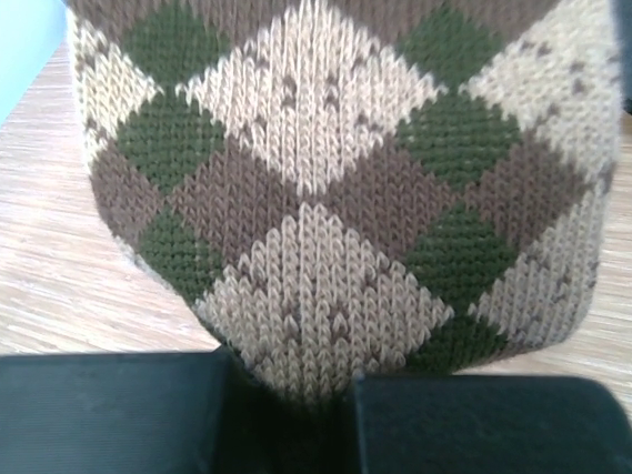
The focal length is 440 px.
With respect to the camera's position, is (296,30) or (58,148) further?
(58,148)

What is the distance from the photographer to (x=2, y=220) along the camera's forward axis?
591 millimetres

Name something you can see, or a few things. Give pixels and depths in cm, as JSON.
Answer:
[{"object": "checked sock", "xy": [323, 175], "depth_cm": 6.2}]

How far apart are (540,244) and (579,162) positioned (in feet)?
0.042

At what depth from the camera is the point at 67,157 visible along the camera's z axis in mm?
614

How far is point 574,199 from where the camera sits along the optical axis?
0.208 ft

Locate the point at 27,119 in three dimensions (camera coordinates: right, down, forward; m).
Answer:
(-0.468, -0.190, 0.696)

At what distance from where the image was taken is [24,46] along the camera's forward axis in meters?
0.803

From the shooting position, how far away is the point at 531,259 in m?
0.065

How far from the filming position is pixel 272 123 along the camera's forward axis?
62 millimetres

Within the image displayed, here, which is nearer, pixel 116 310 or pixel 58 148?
pixel 116 310

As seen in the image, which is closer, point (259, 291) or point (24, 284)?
point (259, 291)

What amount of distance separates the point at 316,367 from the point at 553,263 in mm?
39

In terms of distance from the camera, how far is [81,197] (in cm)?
56.1

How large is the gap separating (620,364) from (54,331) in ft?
1.723

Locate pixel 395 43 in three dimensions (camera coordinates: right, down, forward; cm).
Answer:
(1.1, -2.8, 6.2)

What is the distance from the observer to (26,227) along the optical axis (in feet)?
1.864

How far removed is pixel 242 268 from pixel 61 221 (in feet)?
1.910
